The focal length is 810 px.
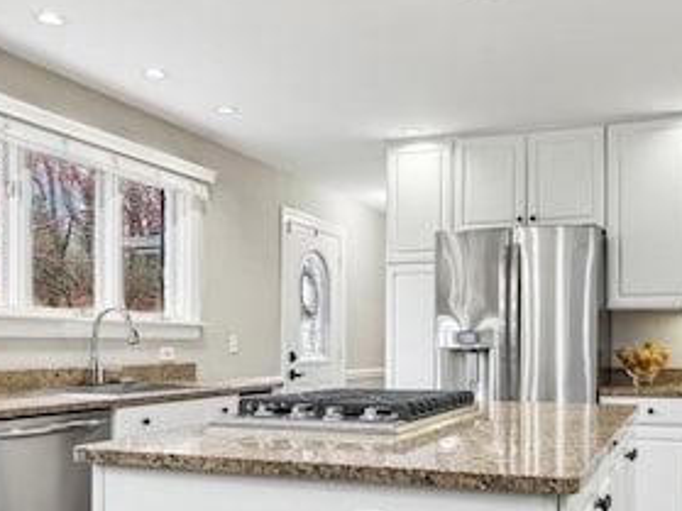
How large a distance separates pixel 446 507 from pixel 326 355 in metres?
5.13

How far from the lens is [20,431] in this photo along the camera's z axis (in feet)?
9.65

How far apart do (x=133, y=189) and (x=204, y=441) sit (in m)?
3.10

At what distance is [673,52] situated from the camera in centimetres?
359

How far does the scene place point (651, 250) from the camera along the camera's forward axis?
440cm

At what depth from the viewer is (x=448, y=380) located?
460 centimetres

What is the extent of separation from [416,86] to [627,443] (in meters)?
2.31

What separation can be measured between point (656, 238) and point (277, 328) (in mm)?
2680

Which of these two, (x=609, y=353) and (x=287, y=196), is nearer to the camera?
(x=609, y=353)

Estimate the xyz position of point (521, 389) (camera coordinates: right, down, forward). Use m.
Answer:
(0.99, 0.74, 4.35)

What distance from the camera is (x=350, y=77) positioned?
4037mm

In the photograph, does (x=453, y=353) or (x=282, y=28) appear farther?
(x=453, y=353)

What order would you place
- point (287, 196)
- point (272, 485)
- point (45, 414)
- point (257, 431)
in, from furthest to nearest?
point (287, 196) > point (45, 414) > point (257, 431) > point (272, 485)

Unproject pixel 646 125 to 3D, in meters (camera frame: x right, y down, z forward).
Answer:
(1.70, -0.71, 4.51)

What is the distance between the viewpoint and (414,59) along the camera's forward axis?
378cm

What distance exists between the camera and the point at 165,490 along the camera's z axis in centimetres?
167

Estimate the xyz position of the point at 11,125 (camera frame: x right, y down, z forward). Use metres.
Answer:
(-1.43, -0.55, 3.77)

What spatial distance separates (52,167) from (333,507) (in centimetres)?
312

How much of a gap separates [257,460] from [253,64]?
269 centimetres

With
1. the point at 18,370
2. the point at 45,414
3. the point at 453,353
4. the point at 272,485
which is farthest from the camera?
the point at 453,353

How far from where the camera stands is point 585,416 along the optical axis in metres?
2.36

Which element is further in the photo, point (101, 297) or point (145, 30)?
point (101, 297)

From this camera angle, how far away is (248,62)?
3866 mm
